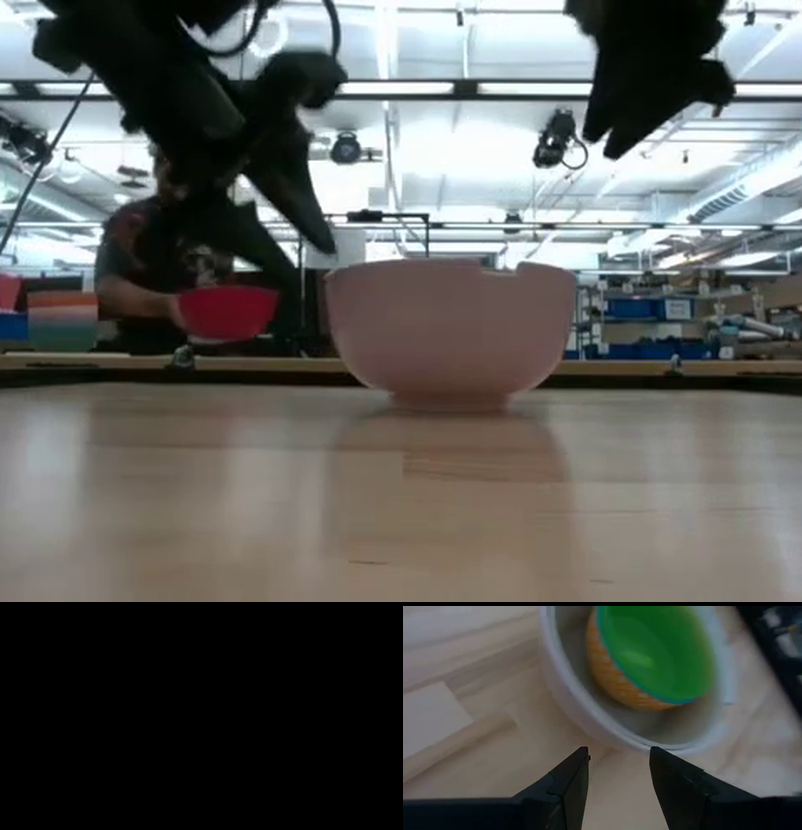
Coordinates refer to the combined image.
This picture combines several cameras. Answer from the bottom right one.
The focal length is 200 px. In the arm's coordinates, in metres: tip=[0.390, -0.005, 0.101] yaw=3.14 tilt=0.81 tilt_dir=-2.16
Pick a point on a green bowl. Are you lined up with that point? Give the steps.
Green bowl: pixel (655, 649)
Where the gripper would land if it went straight down: (562, 766)
Offset right in the picture ≈ 0.079 m
Offset up in the picture ≈ 0.123 m
Picture right, in the arm's axes = (cos(yaw), sin(yaw)) = (cos(3.14), sin(3.14)) = (-1.000, 0.002)
Picture up, in the arm's axes = (-sin(yaw), cos(yaw)) = (-0.002, -1.000)
Move = offset right · picture right + offset up · picture up = 0.079 · (-1.000, 0.002) + 0.123 · (-0.002, -1.000) = (-0.079, -0.123) m
Goal = tip + move = (0.390, -0.005) + (-0.079, -0.123) = (0.311, -0.128) m
Distance to move = √((-0.079)² + (-0.123)²) = 0.146 m
Lined up (within 0.02 m)? 0.146 ≥ 0.02, so no
